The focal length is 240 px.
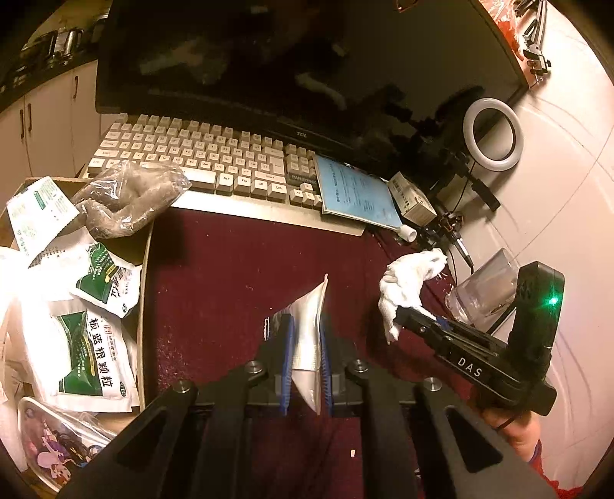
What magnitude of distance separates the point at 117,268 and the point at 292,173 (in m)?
0.283

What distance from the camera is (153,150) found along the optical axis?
23.9 cm

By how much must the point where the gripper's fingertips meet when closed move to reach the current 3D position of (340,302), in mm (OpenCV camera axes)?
(41, 18, 141)

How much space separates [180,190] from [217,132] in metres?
0.197

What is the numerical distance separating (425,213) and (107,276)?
18.70 inches

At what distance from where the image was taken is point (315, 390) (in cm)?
9.9

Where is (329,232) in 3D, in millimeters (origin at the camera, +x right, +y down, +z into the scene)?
(34, -37, 346)

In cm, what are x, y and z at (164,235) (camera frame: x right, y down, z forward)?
(-15.0, -2.3, 21.6)

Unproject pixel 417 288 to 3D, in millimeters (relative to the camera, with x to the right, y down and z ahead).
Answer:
(115, 32, 224)

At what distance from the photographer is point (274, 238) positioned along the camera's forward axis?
28.9cm

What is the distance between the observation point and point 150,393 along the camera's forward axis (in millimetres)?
125

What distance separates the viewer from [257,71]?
24.9cm

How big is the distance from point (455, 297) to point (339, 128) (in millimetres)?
372

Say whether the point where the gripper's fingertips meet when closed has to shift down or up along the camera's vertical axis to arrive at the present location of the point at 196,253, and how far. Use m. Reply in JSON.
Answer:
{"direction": "up", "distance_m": 0.039}

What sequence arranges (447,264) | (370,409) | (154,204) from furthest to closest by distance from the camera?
(447,264) → (154,204) → (370,409)

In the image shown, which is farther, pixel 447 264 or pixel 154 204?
pixel 447 264

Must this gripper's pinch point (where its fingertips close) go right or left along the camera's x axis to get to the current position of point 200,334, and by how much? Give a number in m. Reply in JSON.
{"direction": "left", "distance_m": 0.089}

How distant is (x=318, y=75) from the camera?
0.270m

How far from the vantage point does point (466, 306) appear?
1.166 feet

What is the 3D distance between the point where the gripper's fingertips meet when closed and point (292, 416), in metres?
0.107

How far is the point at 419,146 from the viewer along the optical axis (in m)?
0.324

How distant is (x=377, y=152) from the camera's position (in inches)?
16.04

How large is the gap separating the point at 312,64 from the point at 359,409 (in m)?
0.377

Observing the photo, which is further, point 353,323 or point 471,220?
point 471,220

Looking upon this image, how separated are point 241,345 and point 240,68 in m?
0.345

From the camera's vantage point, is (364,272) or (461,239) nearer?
(364,272)

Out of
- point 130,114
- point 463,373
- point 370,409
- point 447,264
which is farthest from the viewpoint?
point 447,264
